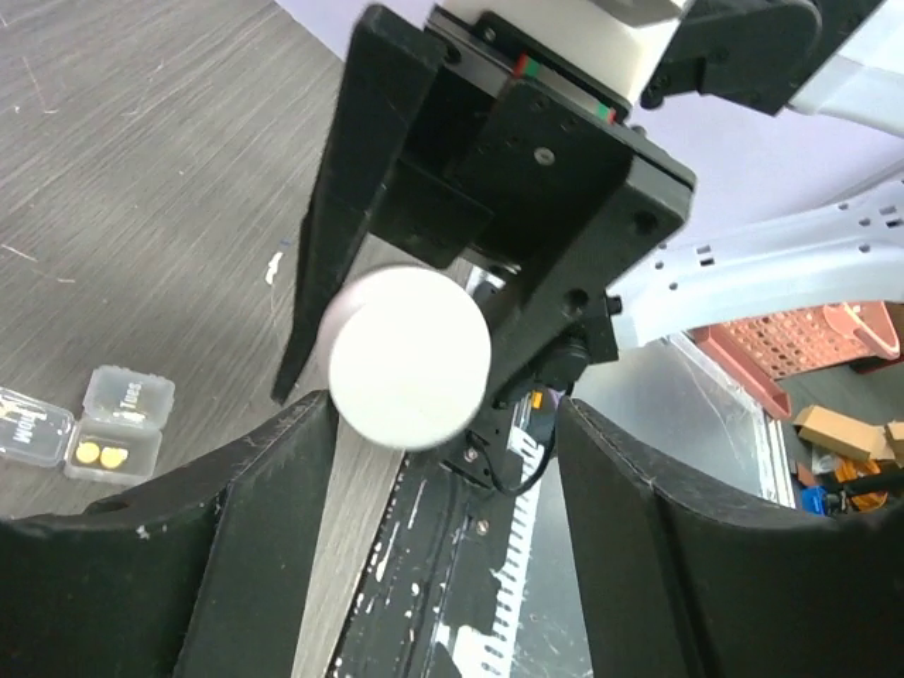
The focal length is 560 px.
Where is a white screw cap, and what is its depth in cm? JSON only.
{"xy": [403, 338], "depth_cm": 13.8}
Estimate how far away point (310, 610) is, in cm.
32.0
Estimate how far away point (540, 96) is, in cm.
14.4
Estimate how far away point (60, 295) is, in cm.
31.0
